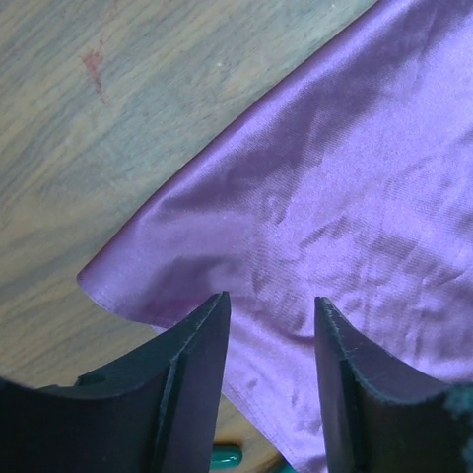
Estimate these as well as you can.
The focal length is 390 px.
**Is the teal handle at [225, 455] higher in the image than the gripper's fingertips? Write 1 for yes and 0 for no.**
0.

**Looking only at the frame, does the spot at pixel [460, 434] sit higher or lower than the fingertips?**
In the frame, the spot at pixel [460, 434] appears lower than the fingertips.

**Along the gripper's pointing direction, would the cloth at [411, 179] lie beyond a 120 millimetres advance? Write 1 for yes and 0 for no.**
0

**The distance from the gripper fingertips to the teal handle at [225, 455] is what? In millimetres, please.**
I'd put it at 161 millimetres.

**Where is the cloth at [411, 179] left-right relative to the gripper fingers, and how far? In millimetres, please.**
About 78 millimetres right.

